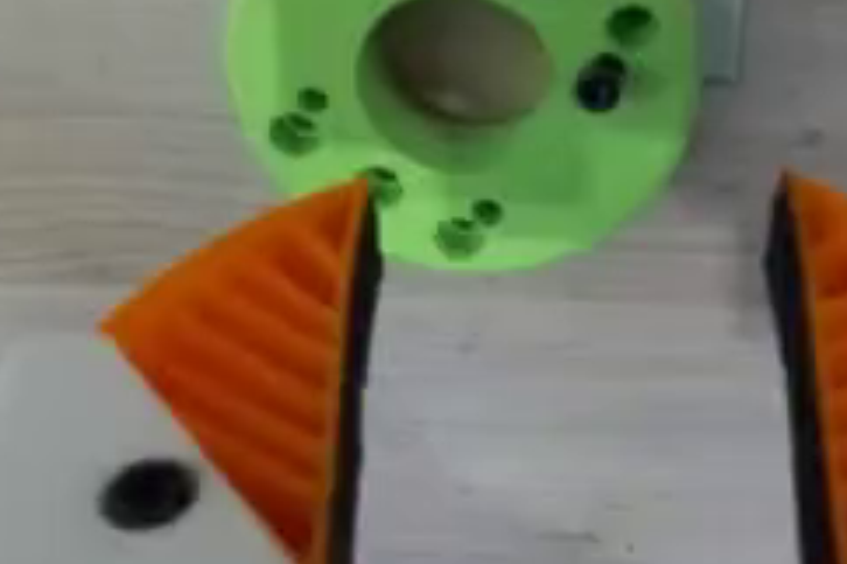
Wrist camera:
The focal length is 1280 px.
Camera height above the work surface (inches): 9.1
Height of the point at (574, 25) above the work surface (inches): 0.8
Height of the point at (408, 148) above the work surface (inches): 0.7
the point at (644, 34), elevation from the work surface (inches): 0.7
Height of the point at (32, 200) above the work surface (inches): 0.0
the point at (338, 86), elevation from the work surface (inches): 0.8
